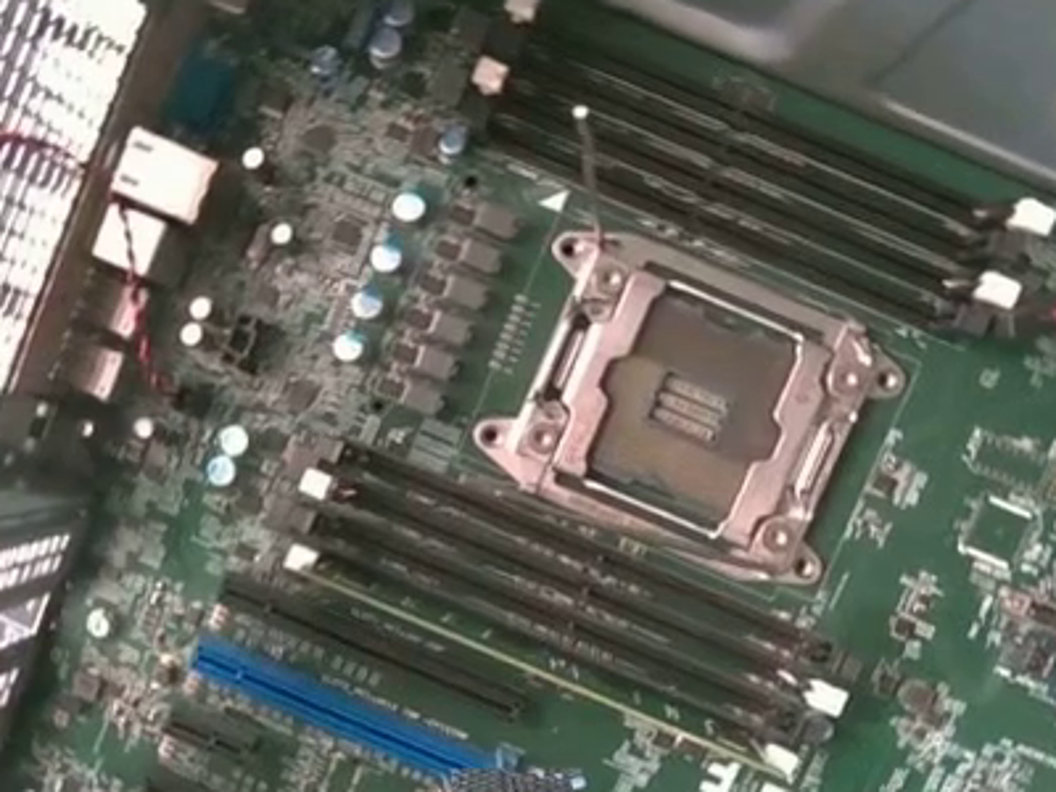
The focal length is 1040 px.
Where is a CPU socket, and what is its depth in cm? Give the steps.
Location: (695, 399)
Edge pixels: (549, 348), (831, 466)
Apparent size = √((831 - 549)² + (466 - 348)²) = 306 px
Physical size ≈ 8.4 cm
Distance from the camera = focal length × physical size / apparent size = 1040 × 8.4 / 306 = 28.5 cm
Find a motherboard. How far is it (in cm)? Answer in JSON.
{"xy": [600, 421], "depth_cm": 28.7}
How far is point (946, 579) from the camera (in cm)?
29.0
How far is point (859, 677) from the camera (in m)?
0.29
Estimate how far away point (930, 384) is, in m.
0.29
